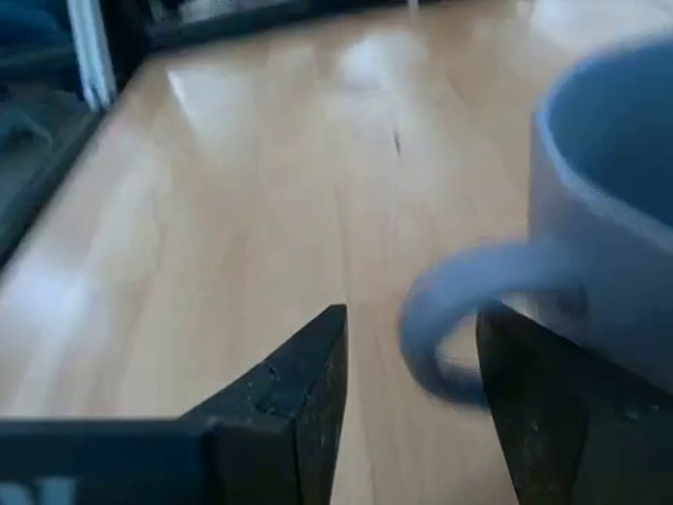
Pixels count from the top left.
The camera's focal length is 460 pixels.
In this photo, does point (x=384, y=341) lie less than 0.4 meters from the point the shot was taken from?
yep
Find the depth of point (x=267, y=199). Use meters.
0.263 meters
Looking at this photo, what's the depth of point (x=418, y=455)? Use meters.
0.140 meters
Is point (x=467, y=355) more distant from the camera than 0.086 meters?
yep
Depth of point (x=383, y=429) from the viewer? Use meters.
0.148 meters
